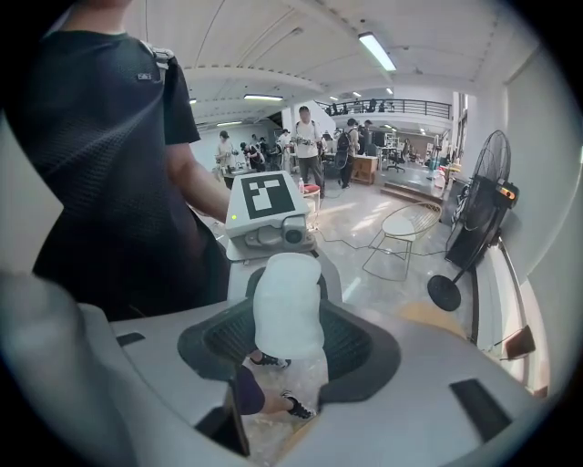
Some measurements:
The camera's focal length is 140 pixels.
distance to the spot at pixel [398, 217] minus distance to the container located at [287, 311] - 4 ft.
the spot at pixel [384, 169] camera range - 13 ft.
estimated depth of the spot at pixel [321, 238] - 6 ft.
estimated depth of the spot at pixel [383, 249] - 5 ft.
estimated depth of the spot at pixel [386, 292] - 3 ft.
